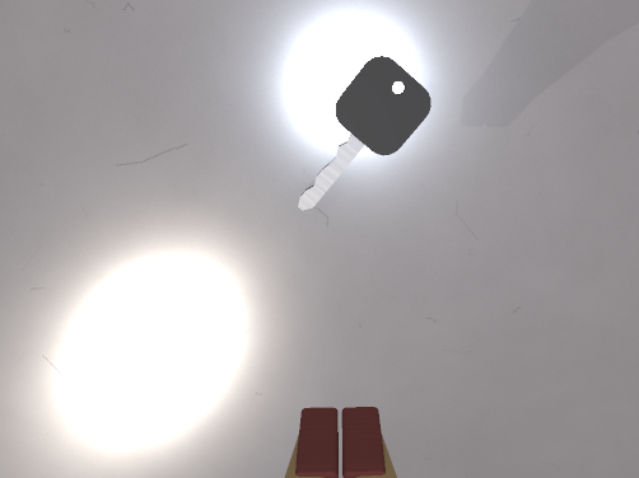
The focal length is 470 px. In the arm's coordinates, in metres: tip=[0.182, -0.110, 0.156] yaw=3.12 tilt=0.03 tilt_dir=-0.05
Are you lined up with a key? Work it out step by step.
Key: at (372, 118)
Spot straight below the gripper: (345, 268)
Error right in the picture ≈ 0.009 m
Error up in the picture ≈ 0.053 m
Picture right, in the arm's axes = (cos(yaw), sin(yaw)) = (cos(3.12), sin(3.12)) = (-1.000, 0.022)
Picture up, in the arm's axes = (-sin(yaw), cos(yaw)) = (-0.022, -1.000)
Move = error right × picture right + error up × picture up = 0.009 × (-1.000, 0.022) + 0.053 × (-0.022, -1.000) = (-0.010, -0.053) m
Target = tip + move = (0.182, -0.110) + (-0.010, -0.053) = (0.172, -0.163) m
Length of the move = √((-0.010)² + (-0.053)²) = 0.054 m
Lined up (within 0.02 m)? 0.054 ≥ 0.02, so no
